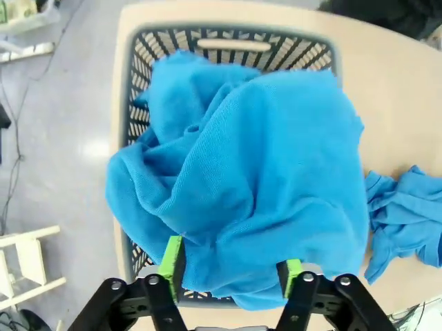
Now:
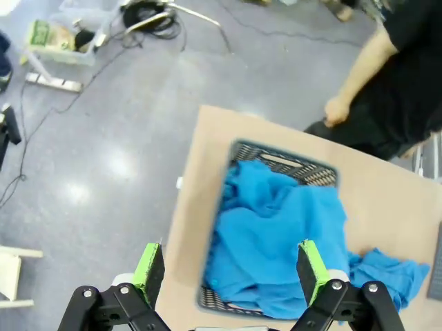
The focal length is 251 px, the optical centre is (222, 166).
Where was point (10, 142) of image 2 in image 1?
[2, 129]
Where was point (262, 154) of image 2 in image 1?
[198, 42]
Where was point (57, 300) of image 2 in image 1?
[85, 268]
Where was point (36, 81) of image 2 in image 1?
[10, 59]
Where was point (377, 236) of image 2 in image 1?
[417, 148]
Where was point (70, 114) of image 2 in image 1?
[48, 78]
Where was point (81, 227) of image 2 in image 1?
[87, 187]
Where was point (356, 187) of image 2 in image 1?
[378, 77]
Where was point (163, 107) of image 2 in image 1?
hidden
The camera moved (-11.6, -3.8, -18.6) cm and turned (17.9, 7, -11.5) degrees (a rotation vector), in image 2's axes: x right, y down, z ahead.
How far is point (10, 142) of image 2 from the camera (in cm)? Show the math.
Match in image 1: (2, 129)
Lens distortion: too large to triangulate
Depth ≈ 125.3 cm
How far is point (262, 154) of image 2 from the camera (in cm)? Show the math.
Match in image 1: (198, 42)
Lens distortion: too large to triangulate
Depth ≈ 46.6 cm
